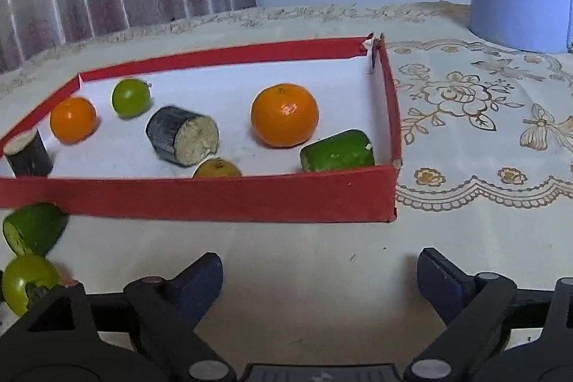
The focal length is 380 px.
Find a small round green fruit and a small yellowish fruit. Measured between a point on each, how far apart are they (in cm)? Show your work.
Small round green fruit: pixel (130, 97), depth ≈ 28.2 cm
Small yellowish fruit: pixel (216, 168), depth ≈ 18.6 cm
Difference across the image ≈ 12.0 cm
Depth difference = 28.2 - 18.6 = 9.6 cm
Distance = sqrt(difference across the image^2 + depth difference^2) = sqrt(12.0^2 + 9.6^2) = 15.4 cm
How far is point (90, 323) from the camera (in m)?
0.07
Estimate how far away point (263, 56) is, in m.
0.32
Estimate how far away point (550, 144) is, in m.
0.23
